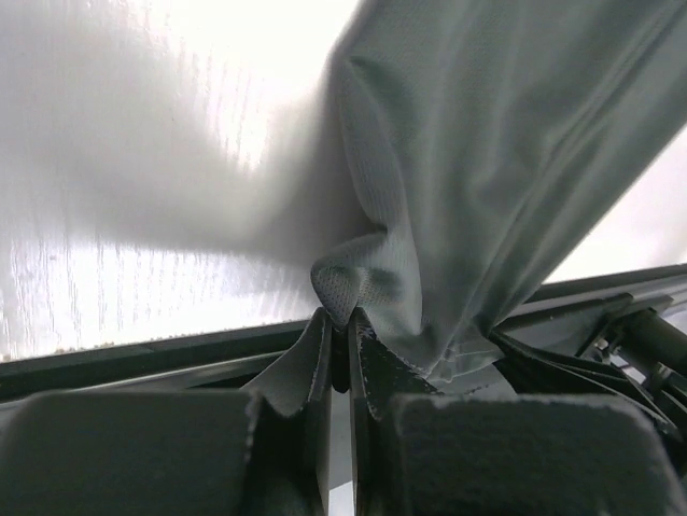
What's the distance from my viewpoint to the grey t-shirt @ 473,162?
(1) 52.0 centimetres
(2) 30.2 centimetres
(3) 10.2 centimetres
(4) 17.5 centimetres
4
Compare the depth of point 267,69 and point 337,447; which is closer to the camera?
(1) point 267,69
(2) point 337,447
1
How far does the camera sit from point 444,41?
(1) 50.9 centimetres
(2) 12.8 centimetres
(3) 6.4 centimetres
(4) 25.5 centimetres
2
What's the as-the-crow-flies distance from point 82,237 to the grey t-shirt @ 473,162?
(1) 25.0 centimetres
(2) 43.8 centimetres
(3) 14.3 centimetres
3
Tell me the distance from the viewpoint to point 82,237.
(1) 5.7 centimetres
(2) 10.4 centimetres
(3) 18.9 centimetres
2
